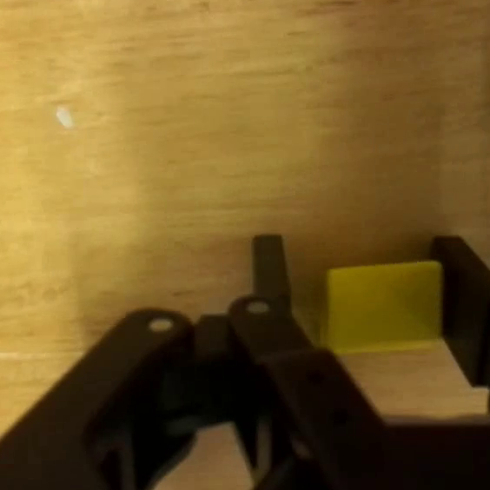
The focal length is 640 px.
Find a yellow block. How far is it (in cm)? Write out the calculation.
Pixel: (387, 295)
Opposite edges: (328, 311), (441, 303)
Span in the image = √((441 − 328)² + (311 − 303)²) = 113 px
Actual span ≈ 2.7 cm
Distance from the camera = focal length × actual span / span in the image = 640 × 2.7 / 113 = 15.3 cm
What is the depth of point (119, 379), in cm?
10.1
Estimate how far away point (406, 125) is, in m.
0.16
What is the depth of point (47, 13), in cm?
15.0
